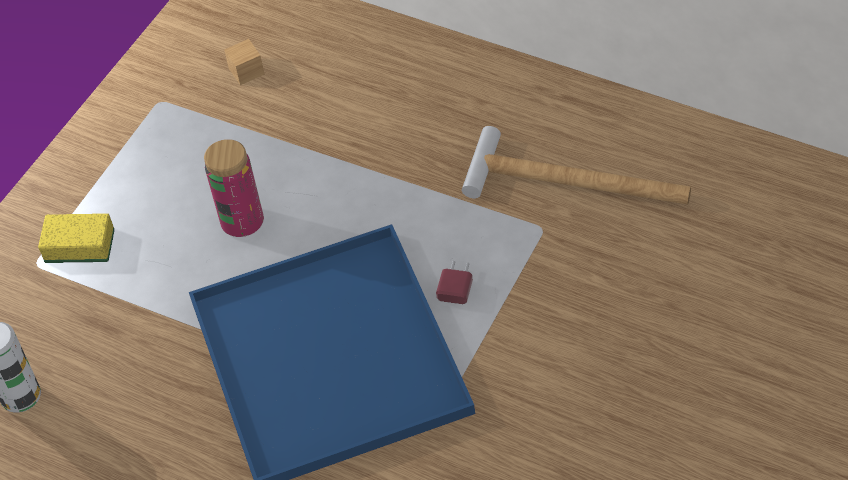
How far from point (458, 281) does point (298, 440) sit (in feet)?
0.981

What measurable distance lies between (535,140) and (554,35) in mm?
254

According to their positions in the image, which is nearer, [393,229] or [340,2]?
[393,229]

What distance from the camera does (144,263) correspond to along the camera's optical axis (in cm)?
239.3

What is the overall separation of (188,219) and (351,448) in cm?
45.8

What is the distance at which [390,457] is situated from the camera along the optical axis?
2174 millimetres

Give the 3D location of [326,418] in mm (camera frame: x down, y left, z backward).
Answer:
(223, 122, -2212)

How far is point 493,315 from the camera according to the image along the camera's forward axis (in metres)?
2.291

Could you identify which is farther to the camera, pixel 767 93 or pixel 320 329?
pixel 767 93

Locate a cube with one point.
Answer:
(244, 61)

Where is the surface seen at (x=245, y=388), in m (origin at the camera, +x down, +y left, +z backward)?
(0.189, 0.227, -2.250)

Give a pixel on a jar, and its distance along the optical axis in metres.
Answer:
(233, 188), 2.320 metres

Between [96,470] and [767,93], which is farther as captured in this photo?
[767,93]

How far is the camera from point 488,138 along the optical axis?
8.019 feet

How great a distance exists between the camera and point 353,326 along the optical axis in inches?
90.37

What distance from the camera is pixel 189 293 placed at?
232.8cm

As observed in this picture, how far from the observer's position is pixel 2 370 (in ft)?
7.158

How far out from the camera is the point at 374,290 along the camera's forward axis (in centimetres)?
232.8

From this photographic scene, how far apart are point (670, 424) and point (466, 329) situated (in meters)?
0.293
